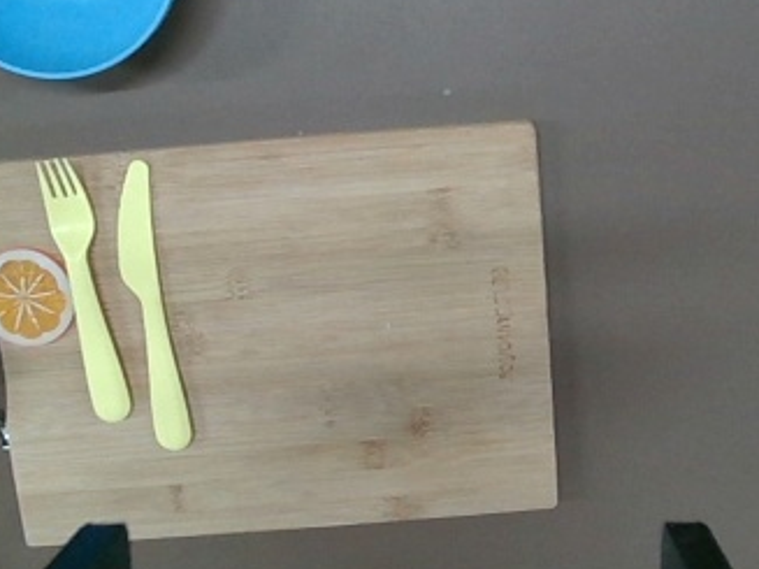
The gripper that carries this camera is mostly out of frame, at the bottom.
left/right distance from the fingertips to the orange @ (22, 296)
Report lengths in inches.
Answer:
About 9.6 inches to the left.
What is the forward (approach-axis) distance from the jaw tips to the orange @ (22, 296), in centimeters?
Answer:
Estimated 35.7 centimeters.
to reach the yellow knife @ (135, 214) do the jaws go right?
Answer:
No.
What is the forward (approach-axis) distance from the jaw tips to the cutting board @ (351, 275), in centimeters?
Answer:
Approx. 36.2 centimeters.
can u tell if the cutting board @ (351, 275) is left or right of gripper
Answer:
It's left for the cutting board @ (351, 275).
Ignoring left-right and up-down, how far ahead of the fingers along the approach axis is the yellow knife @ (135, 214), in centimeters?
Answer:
Looks like 35.7 centimeters.
